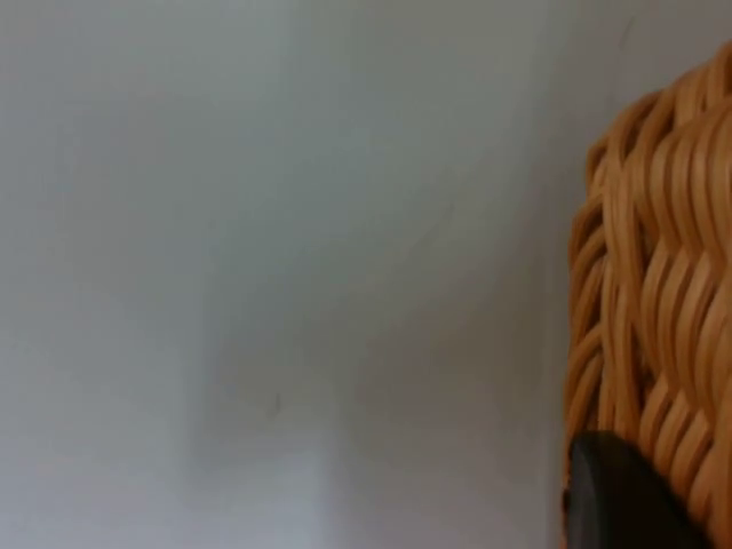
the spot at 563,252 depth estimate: 0.156m
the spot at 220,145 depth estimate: 0.127m
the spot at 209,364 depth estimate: 0.130m
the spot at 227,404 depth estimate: 0.132m
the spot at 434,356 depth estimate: 0.148m
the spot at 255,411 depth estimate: 0.134m
